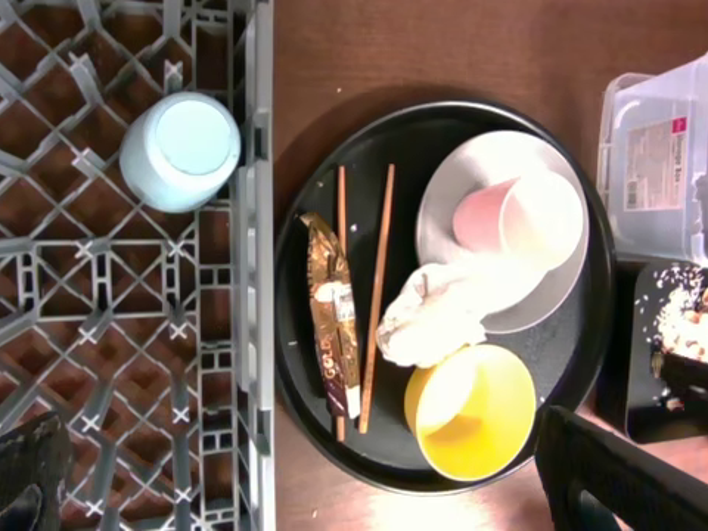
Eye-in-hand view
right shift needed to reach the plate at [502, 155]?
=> Yes
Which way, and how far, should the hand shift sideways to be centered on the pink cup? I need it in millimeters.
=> right by 161
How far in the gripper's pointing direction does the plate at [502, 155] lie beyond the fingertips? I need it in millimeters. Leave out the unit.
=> 369
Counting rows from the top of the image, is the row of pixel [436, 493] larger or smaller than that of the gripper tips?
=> Larger
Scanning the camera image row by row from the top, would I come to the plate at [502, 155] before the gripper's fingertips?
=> Yes
